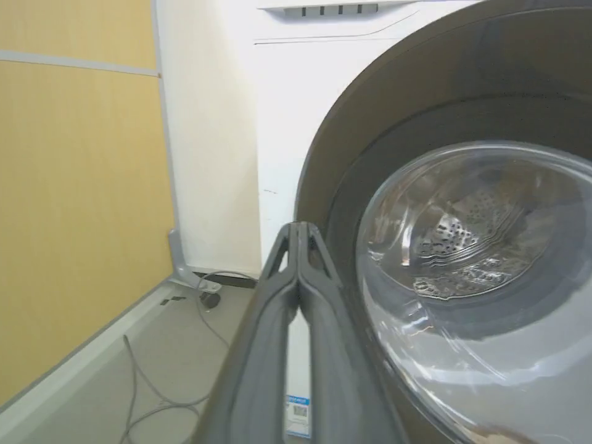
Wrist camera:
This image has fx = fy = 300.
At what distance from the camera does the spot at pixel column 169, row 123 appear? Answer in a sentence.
The depth of the spot at pixel column 169, row 123 is 102.9 cm.
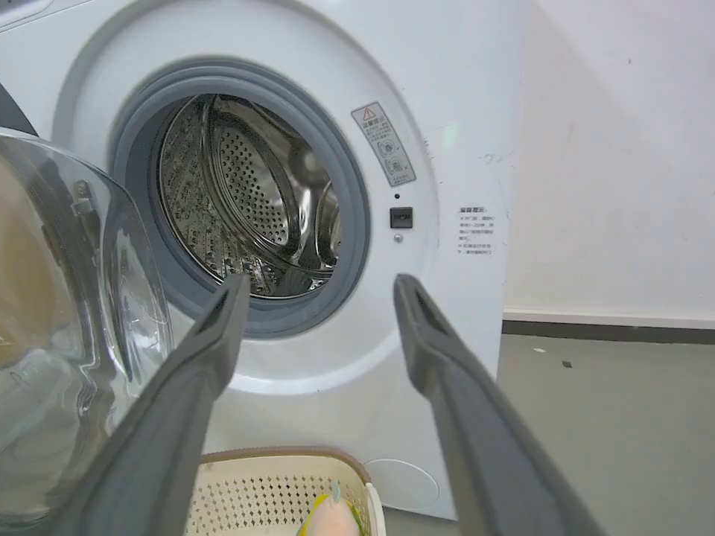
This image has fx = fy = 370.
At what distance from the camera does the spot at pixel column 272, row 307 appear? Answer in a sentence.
The depth of the spot at pixel column 272, row 307 is 48.5 cm.
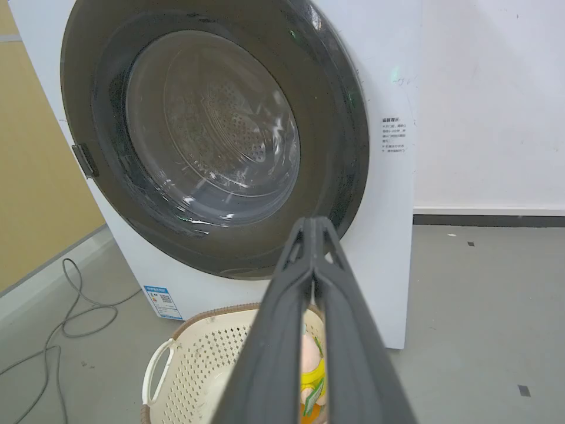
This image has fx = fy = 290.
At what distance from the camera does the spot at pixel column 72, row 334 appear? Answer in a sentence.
The depth of the spot at pixel column 72, row 334 is 83.6 cm.
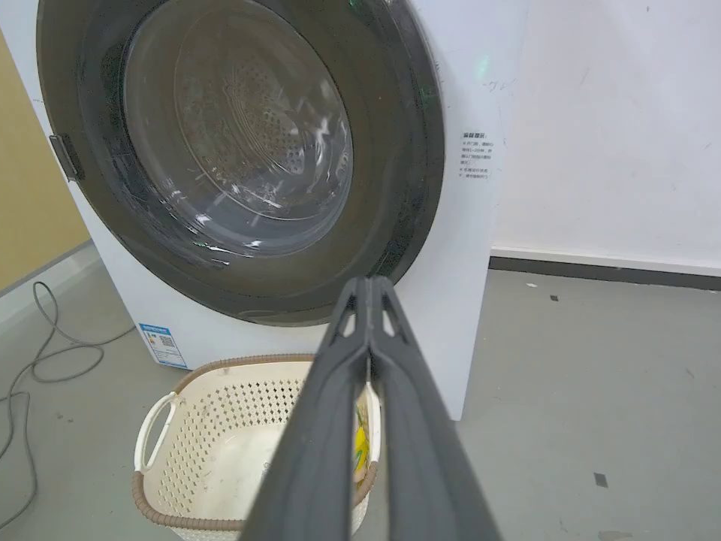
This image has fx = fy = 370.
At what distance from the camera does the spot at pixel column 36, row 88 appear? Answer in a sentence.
The depth of the spot at pixel column 36, row 88 is 46.3 cm.
